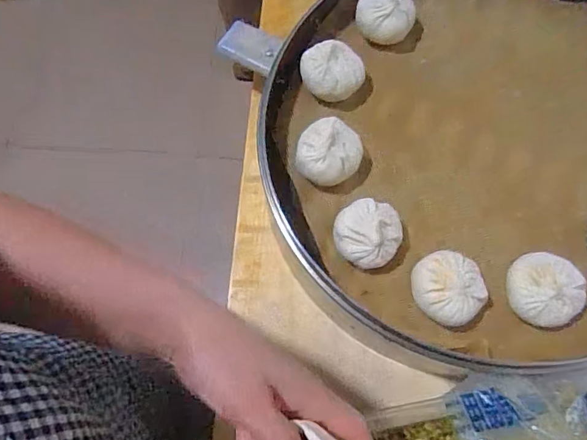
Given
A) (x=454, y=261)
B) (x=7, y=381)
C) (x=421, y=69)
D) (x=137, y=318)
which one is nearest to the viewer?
(x=7, y=381)

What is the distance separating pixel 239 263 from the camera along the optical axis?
50.7cm

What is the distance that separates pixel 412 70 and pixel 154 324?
14.67 inches

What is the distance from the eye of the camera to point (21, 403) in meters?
0.239

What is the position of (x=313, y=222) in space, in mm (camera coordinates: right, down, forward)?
(20, 2, 449)

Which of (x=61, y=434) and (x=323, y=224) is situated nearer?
(x=61, y=434)

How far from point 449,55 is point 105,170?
46.50 inches

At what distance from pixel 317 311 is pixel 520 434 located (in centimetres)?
21.6

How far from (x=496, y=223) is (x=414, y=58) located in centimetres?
19.6

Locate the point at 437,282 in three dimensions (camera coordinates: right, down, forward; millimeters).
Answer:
(121, 52, 387)

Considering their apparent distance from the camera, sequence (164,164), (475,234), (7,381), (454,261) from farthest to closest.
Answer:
(164,164) → (475,234) → (454,261) → (7,381)

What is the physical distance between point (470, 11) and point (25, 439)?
1.791ft

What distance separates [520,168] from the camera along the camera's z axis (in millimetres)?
464

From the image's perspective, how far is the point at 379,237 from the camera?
1.296ft

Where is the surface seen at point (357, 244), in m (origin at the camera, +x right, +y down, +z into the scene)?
(0.055, 0.021, 0.400)

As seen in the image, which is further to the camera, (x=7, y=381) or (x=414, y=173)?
(x=414, y=173)

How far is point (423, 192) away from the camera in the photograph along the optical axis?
45.4 cm

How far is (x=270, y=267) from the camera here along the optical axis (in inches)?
19.64

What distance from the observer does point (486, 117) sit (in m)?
0.481

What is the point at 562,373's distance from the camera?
1.185ft

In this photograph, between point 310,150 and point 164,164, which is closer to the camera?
point 310,150

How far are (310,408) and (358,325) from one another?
0.697 ft

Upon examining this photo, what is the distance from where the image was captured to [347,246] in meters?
0.404
